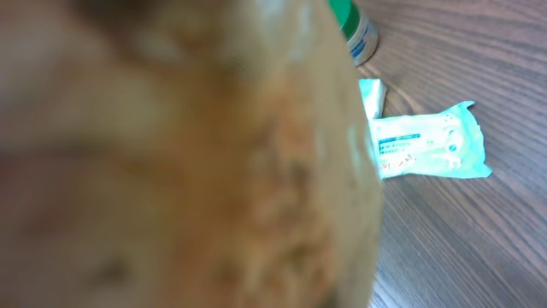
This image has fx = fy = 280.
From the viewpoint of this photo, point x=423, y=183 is 0.309 metres away.
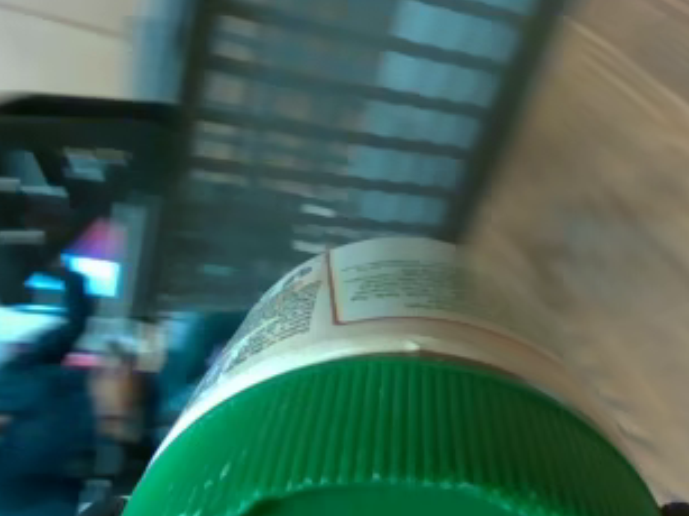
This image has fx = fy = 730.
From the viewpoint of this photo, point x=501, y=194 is 0.586 metres away.
